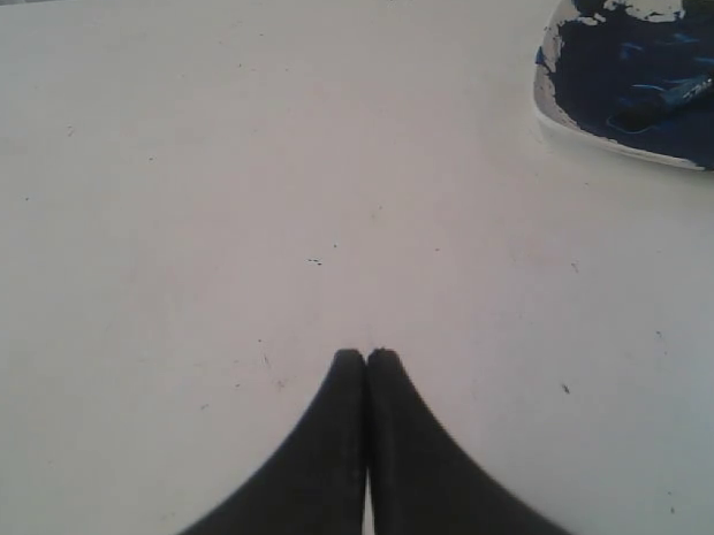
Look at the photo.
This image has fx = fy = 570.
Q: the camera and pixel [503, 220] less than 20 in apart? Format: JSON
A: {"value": true}
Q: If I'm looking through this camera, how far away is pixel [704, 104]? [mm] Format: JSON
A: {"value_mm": 395}
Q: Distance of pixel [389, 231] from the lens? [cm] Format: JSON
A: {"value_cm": 34.7}
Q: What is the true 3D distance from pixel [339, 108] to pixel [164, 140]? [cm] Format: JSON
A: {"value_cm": 13.8}
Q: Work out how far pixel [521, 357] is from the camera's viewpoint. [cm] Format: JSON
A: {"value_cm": 27.9}
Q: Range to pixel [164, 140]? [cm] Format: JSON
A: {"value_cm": 43.6}
